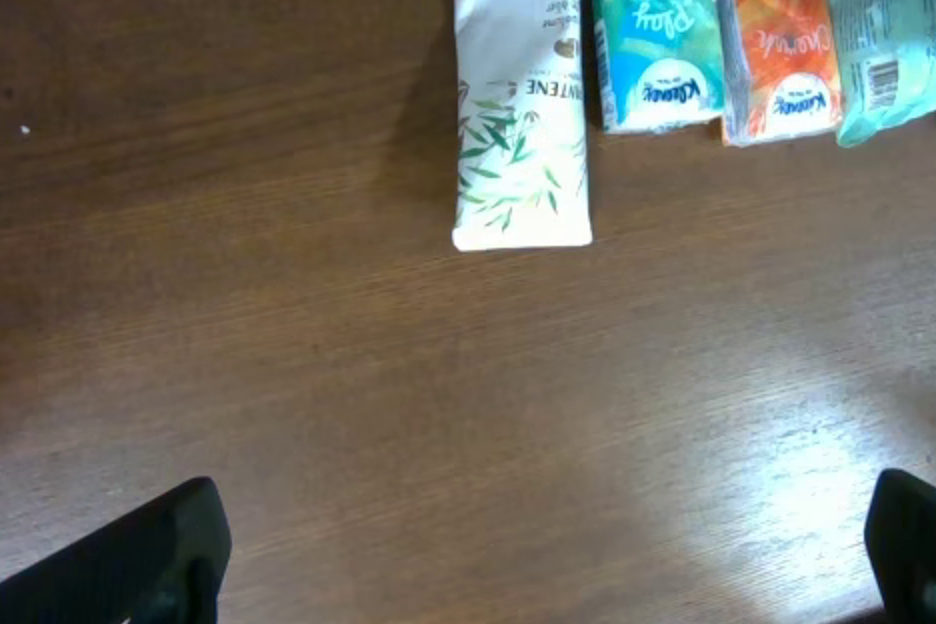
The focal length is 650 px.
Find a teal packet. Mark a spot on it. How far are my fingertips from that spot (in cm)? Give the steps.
Where the fingertips would meet: at (546, 511), depth ≈ 9.5 cm
Teal packet: at (659, 47), depth ≈ 28.4 cm
Forward = object depth − fingertip depth = 28.4 − 9.5 = 18.9 cm
Right of the fingertips ≈ 4.8 cm
Down from the fingertips ≈ -13.7 cm
Distance = √(forward² + right² + down²) = √(18.9² + 4.8² + (-13.7)²) = 23.8 cm
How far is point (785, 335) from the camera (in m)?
0.35
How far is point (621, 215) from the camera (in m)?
0.32
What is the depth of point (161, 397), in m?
0.28
